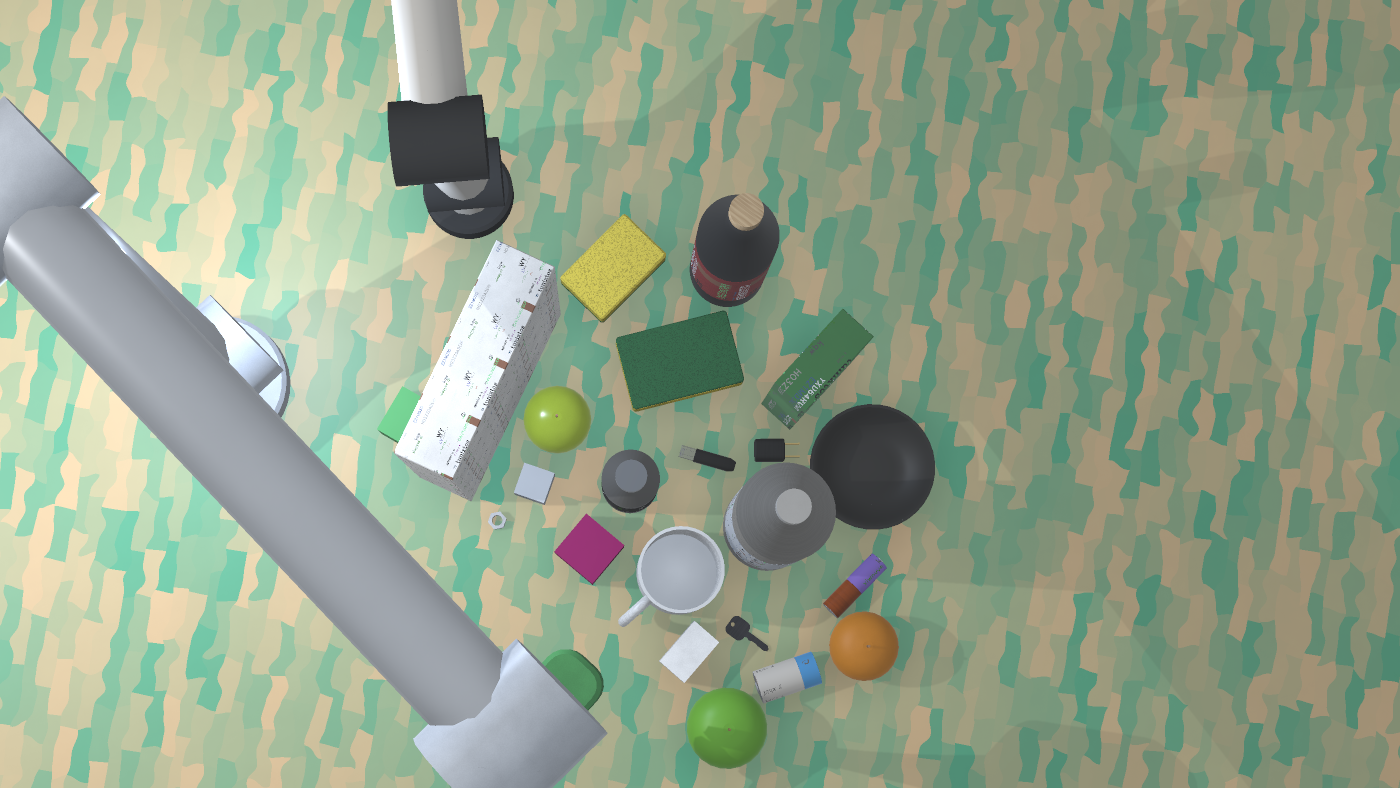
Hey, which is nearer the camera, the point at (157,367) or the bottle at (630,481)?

the point at (157,367)

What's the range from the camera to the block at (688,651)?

2.11 m

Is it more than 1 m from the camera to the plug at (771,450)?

yes

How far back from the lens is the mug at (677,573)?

2.15 m

